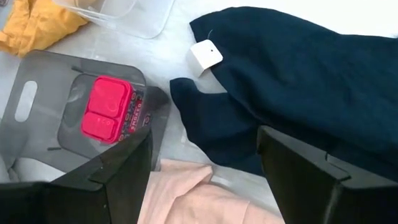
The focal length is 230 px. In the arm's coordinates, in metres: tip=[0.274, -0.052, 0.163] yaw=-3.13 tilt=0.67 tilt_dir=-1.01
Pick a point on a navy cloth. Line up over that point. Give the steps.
Navy cloth: at (295, 80)
Where the gripper would land: (250, 139)
Error right in the picture ≈ 0.052 m
Error up in the picture ≈ 0.064 m
Picture right, in the arm's axes = (cos(yaw), sin(yaw)) = (cos(-3.13), sin(-3.13)) = (-1.000, -0.012)
Picture up, in the arm's axes = (-sin(yaw), cos(yaw)) = (0.012, -1.000)
Move = error right × picture right + error up × picture up = 0.052 × (-1.000, -0.012) + 0.064 × (0.012, -1.000) = (-0.051, -0.065) m
Target = tip + move = (0.274, -0.052) + (-0.051, -0.065) = (0.223, -0.117) m
Distance to move = √((-0.051)² + (-0.065)²) = 0.083 m
Already lined up (within 0.02 m)? 0.083 ≥ 0.02, so no
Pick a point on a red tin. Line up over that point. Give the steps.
Red tin: at (107, 108)
Where the gripper would land: (250, 139)
Error right in the picture ≈ -0.132 m
Error up in the picture ≈ 0.032 m
Picture right, in the arm's axes = (cos(yaw), sin(yaw)) = (cos(-3.13), sin(-3.13)) = (-1.000, -0.012)
Picture up, in the arm's axes = (-sin(yaw), cos(yaw)) = (0.012, -1.000)
Move = error right × picture right + error up × picture up = -0.132 × (-1.000, -0.012) + 0.032 × (0.012, -1.000) = (0.132, -0.030) m
Target = tip + move = (0.274, -0.052) + (0.132, -0.030) = (0.406, -0.082) m
Distance to move = √(0.132² + (-0.030)²) = 0.135 m
Already lined up (within 0.02 m)? 0.135 ≥ 0.02, so no
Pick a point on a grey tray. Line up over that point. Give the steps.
Grey tray: at (37, 89)
Where the gripper would land: (250, 139)
Error right in the picture ≈ -0.283 m
Error up in the picture ≈ 0.070 m
Picture right, in the arm's axes = (cos(yaw), sin(yaw)) = (cos(-3.13), sin(-3.13)) = (-1.000, -0.012)
Picture up, in the arm's axes = (-sin(yaw), cos(yaw)) = (0.012, -1.000)
Move = error right × picture right + error up × picture up = -0.283 × (-1.000, -0.012) + 0.070 × (0.012, -1.000) = (0.284, -0.067) m
Target = tip + move = (0.274, -0.052) + (0.284, -0.067) = (0.558, -0.119) m
Distance to move = √(0.284² + (-0.067)²) = 0.292 m
Already lined up (within 0.02 m)? 0.292 ≥ 0.02, so no
